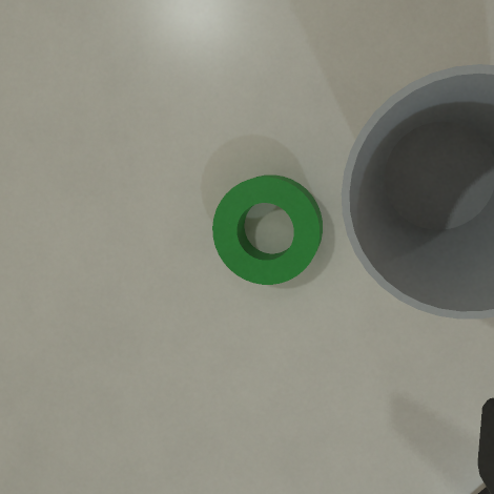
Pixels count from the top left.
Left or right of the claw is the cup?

right

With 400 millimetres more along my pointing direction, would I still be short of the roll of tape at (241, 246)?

No

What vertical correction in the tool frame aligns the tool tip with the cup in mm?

26 up

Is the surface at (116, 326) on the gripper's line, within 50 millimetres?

No

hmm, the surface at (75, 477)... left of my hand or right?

left

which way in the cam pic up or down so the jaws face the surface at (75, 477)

down

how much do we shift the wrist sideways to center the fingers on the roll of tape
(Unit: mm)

5 right

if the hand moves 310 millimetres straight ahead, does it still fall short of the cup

No

